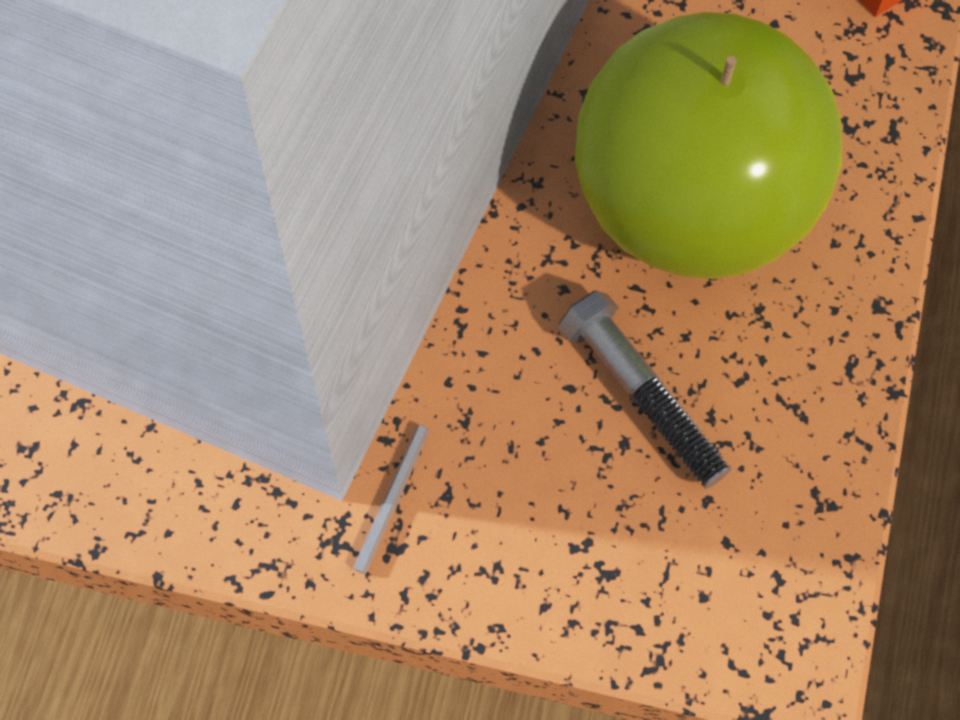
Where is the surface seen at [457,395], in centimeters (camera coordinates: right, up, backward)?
(-0.6, -1.0, -46.4)

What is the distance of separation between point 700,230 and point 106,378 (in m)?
0.166

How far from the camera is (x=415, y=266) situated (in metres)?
0.422

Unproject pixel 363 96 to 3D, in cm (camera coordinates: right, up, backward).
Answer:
(-2.3, 5.1, -31.5)

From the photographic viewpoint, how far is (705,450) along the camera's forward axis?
0.446 m

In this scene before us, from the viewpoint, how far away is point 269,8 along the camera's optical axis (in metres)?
0.252

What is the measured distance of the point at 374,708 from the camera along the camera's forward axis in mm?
1060

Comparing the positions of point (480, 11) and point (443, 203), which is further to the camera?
point (443, 203)

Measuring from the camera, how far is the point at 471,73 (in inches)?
15.60

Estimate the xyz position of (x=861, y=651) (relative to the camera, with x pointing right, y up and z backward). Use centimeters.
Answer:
(10.3, -7.9, -43.7)

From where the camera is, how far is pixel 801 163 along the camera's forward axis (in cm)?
42.7

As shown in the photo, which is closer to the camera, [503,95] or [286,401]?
[286,401]

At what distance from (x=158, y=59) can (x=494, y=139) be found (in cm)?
21.0

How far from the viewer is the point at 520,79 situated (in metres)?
0.458

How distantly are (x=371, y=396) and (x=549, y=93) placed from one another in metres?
0.126

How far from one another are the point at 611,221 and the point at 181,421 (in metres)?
0.131

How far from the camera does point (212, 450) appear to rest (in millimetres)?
457

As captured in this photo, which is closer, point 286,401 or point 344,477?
point 286,401

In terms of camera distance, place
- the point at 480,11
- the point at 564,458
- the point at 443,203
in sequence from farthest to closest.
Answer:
1. the point at 564,458
2. the point at 443,203
3. the point at 480,11

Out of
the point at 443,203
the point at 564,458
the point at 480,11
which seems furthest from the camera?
the point at 564,458

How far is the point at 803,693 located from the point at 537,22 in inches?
7.76

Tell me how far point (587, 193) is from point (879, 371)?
0.329 feet

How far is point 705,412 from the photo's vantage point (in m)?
0.462
